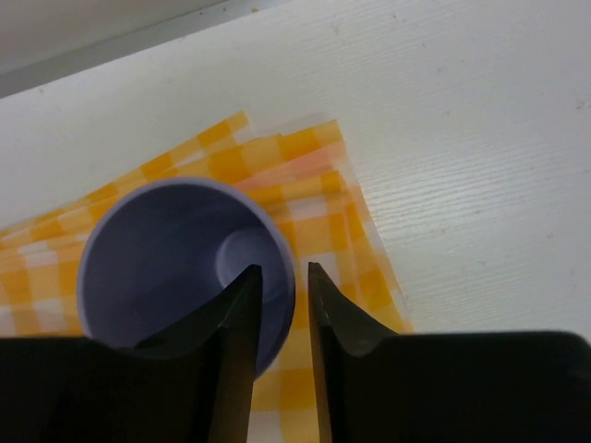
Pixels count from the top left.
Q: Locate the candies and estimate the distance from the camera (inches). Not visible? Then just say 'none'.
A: none
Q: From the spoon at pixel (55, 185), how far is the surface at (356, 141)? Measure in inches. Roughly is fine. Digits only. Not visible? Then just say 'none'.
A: none
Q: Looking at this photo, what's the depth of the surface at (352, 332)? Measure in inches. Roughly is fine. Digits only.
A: 3
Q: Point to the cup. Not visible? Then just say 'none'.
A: (175, 268)
